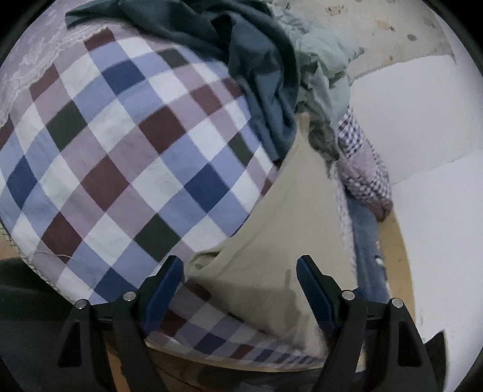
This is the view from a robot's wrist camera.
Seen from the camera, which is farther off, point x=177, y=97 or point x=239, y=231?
point x=239, y=231
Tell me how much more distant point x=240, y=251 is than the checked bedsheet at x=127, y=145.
approx. 1.7 in
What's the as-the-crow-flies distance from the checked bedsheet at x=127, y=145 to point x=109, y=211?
approx. 1.6 in
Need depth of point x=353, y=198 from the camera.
approx. 43.7 in
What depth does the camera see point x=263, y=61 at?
approx. 6.1 in
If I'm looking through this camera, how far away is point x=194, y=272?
approx. 4.6 in
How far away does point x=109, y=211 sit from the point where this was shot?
approx. 3.6 in
